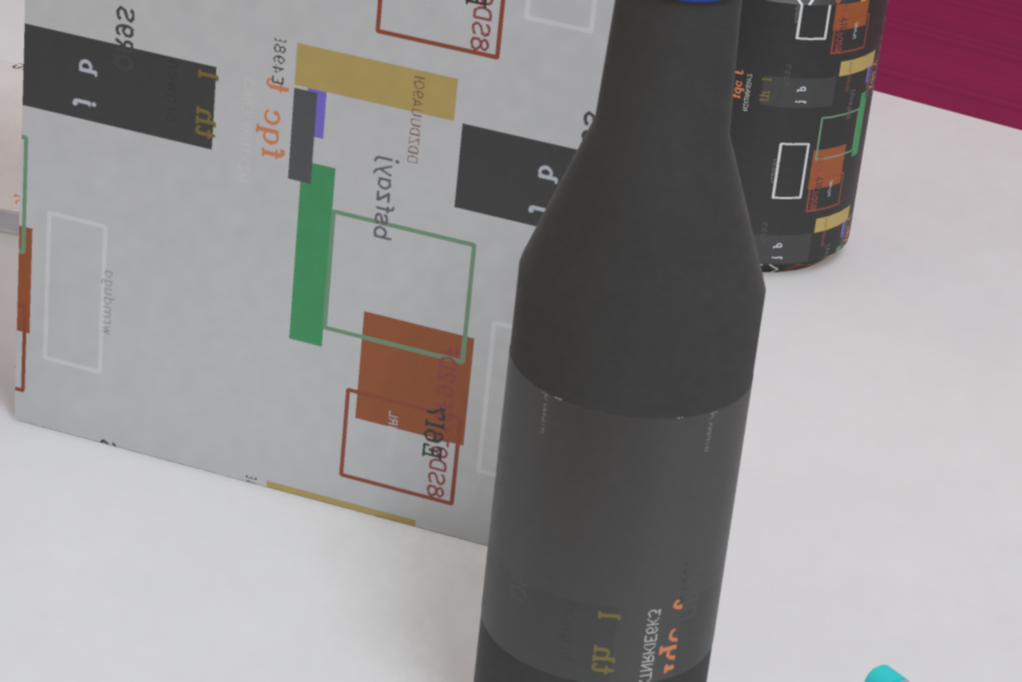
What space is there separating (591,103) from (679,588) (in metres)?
0.144

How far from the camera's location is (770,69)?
1011mm

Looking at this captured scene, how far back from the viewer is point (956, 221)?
1.110 metres

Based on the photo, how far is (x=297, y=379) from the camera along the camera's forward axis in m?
0.862

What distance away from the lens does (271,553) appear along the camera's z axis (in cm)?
84.9

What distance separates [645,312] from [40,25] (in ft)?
0.795

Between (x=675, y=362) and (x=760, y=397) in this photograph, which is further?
(x=760, y=397)

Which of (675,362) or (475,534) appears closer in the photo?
(675,362)

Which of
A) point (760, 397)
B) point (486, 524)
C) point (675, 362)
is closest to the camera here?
point (675, 362)

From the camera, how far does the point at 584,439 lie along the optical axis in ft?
2.306

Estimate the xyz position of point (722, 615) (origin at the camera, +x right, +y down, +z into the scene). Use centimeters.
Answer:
(6.0, 7.8, 84.2)

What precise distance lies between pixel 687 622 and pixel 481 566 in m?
0.132

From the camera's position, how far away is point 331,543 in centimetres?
85.7

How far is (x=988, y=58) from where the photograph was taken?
1384 millimetres

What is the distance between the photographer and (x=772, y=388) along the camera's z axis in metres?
0.972

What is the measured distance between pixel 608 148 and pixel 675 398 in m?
0.061

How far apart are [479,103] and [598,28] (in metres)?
0.042

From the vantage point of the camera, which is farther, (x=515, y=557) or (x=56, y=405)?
(x=56, y=405)

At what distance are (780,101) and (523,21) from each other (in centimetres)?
24.1

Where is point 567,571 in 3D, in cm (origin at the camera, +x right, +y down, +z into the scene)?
(1.4, 5.6, 71.9)

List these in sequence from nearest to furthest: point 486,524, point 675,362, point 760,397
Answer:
point 675,362, point 486,524, point 760,397

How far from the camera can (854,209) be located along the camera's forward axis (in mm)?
1110

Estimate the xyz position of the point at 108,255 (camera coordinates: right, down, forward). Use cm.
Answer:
(-11.8, -2.5, 86.7)
